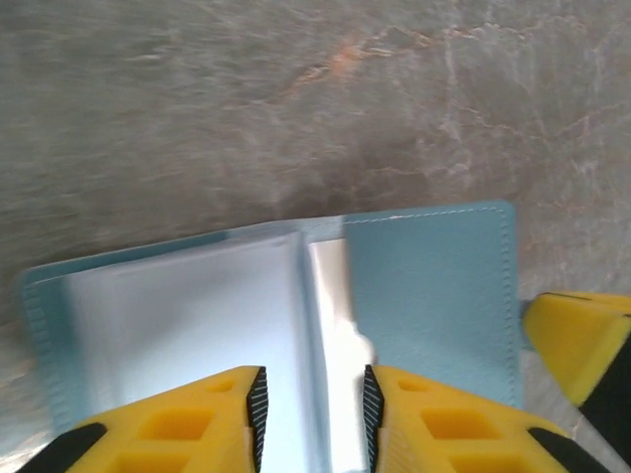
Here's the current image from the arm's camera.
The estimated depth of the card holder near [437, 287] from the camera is 0.141 meters.
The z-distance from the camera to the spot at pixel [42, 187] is 0.104 meters.
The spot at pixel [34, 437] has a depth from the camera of 0.108 meters.
